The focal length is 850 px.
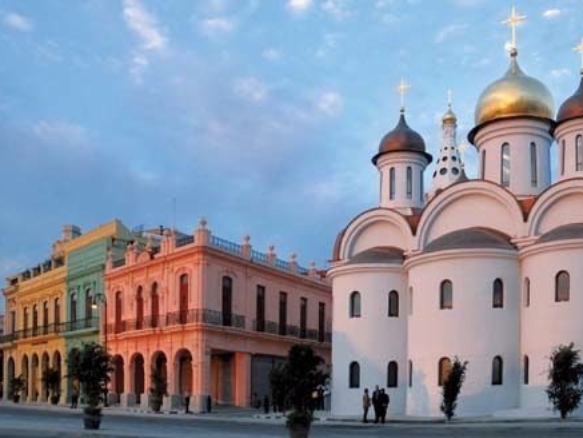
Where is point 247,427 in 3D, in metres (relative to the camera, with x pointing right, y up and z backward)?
(-1.46, -6.95, -28.44)

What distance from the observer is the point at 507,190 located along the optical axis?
36419 mm

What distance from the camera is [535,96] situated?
1571 inches

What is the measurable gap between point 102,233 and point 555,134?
2930 cm

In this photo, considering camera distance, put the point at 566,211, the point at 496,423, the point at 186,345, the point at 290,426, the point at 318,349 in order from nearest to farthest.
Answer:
the point at 290,426, the point at 496,423, the point at 566,211, the point at 186,345, the point at 318,349

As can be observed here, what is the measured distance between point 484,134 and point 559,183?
7.06m

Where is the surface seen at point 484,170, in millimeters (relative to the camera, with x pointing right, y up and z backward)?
(9399, 2367, -40984)

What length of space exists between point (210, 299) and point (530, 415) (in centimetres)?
1935

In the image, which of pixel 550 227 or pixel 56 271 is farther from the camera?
pixel 56 271

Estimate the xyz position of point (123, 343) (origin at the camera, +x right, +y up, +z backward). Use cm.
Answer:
(-967, -718, -4950)

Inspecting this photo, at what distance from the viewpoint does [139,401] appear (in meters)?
48.4

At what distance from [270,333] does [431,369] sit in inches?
604

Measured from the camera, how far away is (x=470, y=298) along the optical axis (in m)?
33.4

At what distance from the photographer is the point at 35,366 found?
60646 mm

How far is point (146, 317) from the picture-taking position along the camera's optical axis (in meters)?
48.2

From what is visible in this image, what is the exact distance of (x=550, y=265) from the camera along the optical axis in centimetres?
3223

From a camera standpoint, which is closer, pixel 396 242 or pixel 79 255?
pixel 396 242

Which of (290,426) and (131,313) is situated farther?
(131,313)

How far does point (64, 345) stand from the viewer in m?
55.8

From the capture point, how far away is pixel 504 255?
33703 mm

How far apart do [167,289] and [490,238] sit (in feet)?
63.8

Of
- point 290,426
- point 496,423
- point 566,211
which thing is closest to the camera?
point 290,426

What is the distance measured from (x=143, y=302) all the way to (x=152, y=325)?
200 cm
